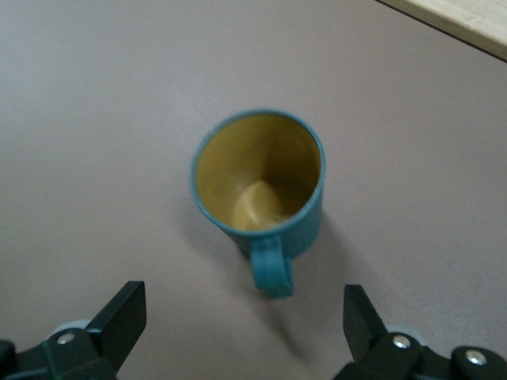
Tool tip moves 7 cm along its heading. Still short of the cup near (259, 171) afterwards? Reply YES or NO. YES.
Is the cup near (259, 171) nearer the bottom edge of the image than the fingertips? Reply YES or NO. NO.
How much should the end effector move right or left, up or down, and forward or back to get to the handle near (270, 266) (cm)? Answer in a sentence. The fingertips need to go 1.2 cm right, 1.2 cm up and 1.7 cm forward.
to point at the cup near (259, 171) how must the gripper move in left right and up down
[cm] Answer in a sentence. Shift it 0.4 cm right and 5.4 cm up.
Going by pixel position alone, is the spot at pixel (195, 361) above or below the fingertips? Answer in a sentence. In the photo, the spot at pixel (195, 361) is below the fingertips.
